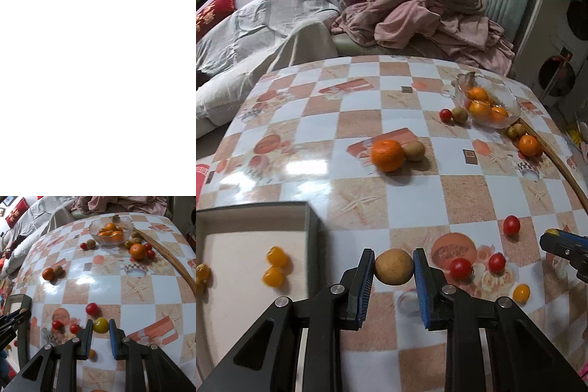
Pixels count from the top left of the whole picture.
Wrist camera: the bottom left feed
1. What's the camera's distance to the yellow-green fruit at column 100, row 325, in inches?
4.1in
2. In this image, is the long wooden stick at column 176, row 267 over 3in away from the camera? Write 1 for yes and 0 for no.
1
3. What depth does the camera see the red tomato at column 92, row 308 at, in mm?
161mm
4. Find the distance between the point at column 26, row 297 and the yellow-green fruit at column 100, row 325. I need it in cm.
26.2cm
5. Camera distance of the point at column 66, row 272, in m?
0.237m
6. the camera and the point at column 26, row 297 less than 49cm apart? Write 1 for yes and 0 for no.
1
